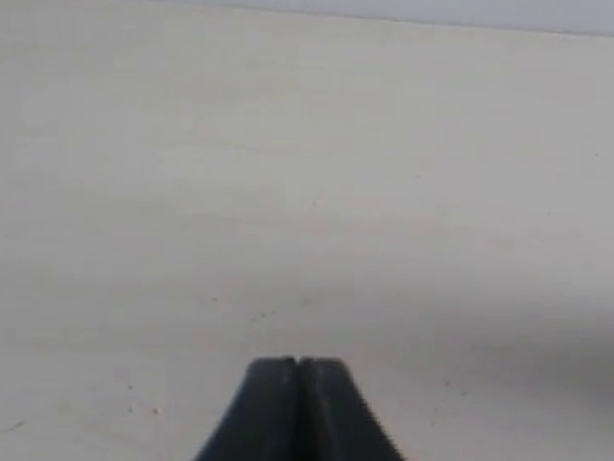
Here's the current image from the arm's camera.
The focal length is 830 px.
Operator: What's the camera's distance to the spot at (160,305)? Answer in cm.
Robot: Somewhere near 38.2cm.
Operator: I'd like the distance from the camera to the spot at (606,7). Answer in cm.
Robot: 65.1cm from the camera.
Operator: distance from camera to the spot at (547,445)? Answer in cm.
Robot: It's 33.7cm away.
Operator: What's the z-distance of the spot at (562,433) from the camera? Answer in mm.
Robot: The camera is 342mm from the spot at (562,433).
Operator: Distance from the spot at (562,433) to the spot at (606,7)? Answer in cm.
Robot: Roughly 42.3cm.
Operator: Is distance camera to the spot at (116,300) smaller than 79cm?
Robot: yep
